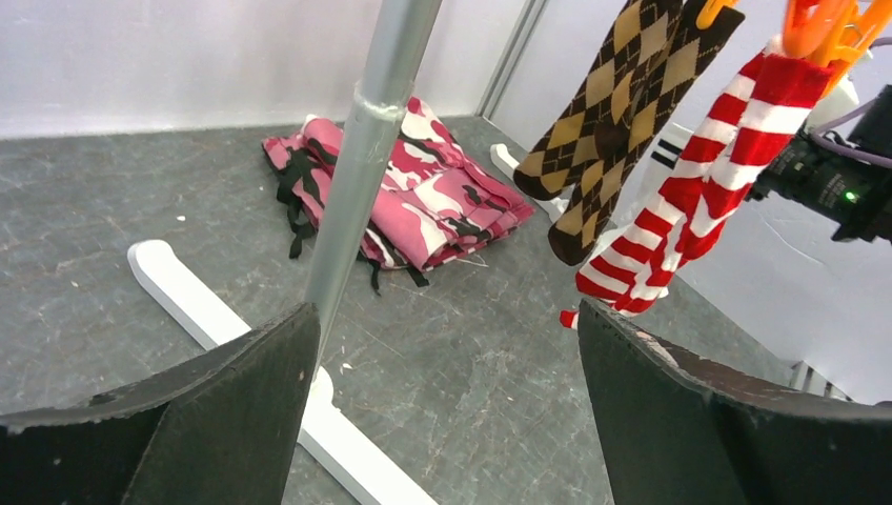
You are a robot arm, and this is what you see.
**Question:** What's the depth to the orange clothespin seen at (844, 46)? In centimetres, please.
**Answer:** ~22 centimetres

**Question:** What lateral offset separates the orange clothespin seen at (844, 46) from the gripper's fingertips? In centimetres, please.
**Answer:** 19 centimetres to the right

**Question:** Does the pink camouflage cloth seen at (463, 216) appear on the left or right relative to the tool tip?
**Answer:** right

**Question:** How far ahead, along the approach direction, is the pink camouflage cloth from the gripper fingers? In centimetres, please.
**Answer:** ~33 centimetres

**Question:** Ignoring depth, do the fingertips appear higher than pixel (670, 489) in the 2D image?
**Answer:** yes

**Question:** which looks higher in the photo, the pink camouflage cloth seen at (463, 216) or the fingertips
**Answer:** the pink camouflage cloth seen at (463, 216)

